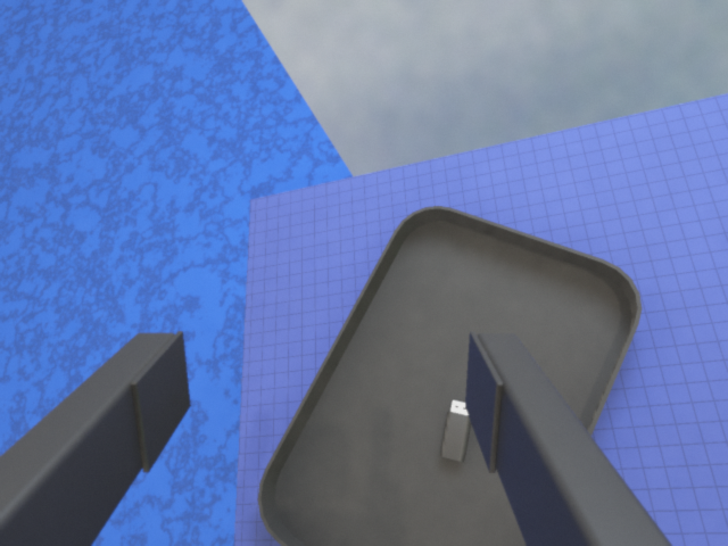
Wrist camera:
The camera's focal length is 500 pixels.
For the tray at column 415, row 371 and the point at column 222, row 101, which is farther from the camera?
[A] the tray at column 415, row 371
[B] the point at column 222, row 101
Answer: [B] the point at column 222, row 101
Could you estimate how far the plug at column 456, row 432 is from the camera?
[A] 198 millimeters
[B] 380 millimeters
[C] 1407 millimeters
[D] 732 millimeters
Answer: [B] 380 millimeters
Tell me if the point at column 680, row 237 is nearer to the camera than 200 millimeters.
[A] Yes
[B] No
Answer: [B] No
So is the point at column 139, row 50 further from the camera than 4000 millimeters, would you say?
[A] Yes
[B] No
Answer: [B] No
